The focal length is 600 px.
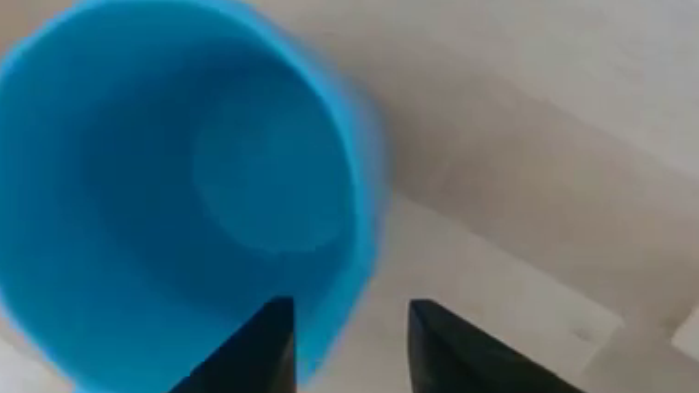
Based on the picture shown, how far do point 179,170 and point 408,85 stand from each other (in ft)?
0.259

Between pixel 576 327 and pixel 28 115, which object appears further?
pixel 576 327

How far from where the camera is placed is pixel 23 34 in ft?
0.716

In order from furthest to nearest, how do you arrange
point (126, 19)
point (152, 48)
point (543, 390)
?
point (152, 48)
point (126, 19)
point (543, 390)

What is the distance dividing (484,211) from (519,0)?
0.212 feet

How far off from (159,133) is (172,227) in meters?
0.029

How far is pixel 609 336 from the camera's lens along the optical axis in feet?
0.645

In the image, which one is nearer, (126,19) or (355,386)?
(126,19)

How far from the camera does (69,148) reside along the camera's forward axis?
0.471 feet

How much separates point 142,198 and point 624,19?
0.150m

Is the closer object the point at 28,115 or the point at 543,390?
the point at 543,390

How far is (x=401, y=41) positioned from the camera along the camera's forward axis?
0.193 metres

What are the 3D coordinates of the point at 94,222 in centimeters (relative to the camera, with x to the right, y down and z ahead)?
(-6.7, 0.7, 15.4)

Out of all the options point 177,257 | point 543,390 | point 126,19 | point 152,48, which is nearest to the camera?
point 543,390

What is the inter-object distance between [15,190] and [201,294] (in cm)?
6.1

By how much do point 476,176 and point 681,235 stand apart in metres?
0.063

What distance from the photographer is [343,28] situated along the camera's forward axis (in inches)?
7.69

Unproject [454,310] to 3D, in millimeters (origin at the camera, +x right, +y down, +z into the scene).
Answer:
(35, 39, 205)

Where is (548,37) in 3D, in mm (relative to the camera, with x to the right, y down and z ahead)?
(59, -47, 185)

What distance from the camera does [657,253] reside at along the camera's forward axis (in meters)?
0.189

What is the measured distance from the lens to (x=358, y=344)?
0.702 ft

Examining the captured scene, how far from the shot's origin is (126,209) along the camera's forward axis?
167 mm

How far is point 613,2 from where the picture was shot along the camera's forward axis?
0.180 m
